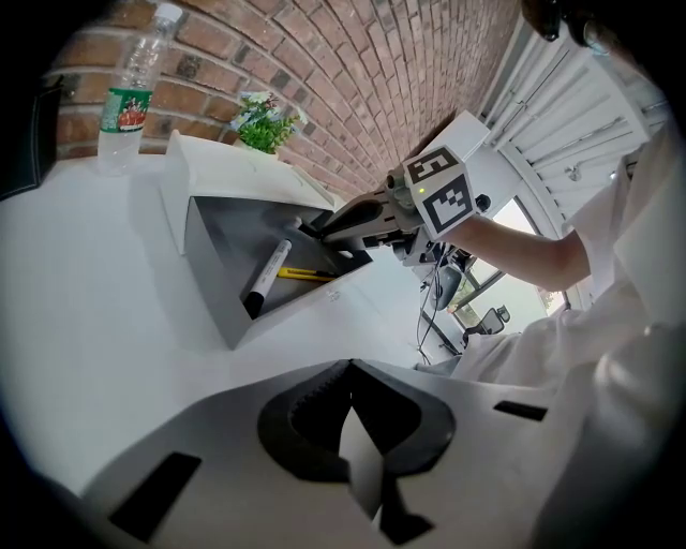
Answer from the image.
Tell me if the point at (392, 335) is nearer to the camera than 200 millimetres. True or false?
false
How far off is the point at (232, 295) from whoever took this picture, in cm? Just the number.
8.4
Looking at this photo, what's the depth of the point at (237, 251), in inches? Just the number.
6.3
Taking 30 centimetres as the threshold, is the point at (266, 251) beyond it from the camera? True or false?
false
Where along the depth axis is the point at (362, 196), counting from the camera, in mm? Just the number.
229
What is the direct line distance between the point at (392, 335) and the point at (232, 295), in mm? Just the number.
260
